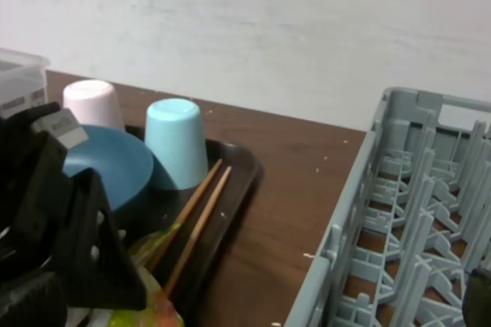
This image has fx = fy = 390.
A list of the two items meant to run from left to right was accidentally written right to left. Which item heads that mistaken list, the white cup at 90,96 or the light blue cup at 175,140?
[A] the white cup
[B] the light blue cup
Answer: [B] the light blue cup
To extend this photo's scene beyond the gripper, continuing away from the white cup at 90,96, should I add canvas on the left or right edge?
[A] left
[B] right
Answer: [B] right
